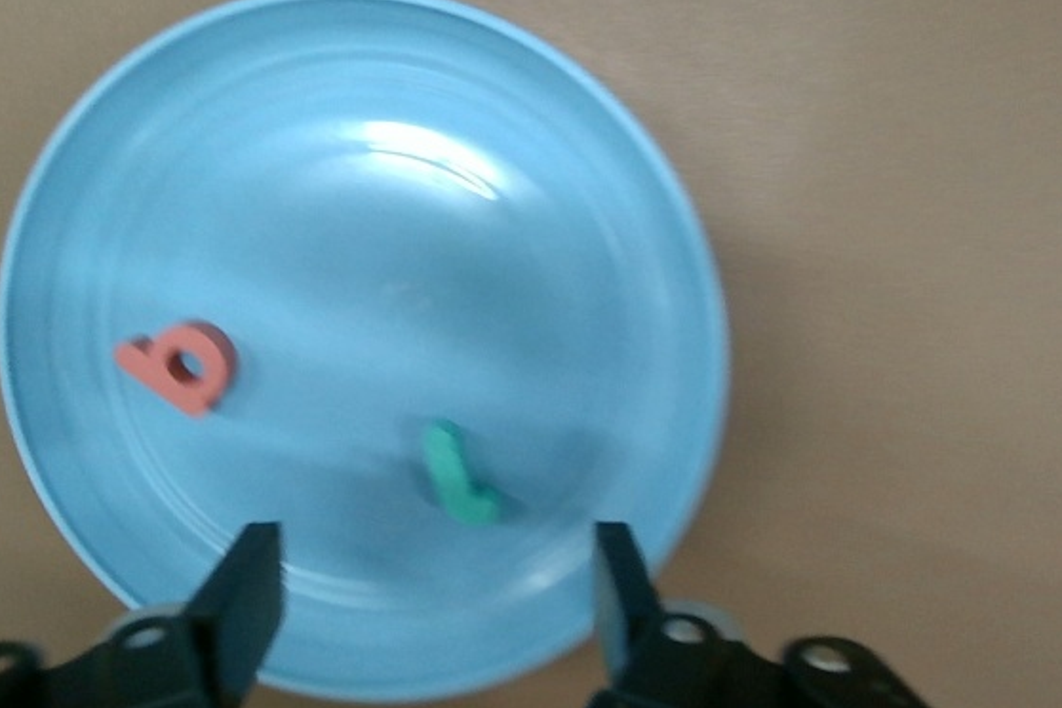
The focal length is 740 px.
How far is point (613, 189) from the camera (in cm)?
19.6
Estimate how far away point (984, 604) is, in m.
0.223
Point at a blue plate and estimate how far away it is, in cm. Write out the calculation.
Pixel: (362, 191)
Endpoints: (38, 158), (688, 524)
Size in the image = √((688 - 38)² + (524 - 158)²) = 746 px
Actual size ≈ 19.9 cm
Depth = focal length · actual size / size in the image = 740 · 19.9 / 746 = 19.7 cm
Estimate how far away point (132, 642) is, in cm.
10.9
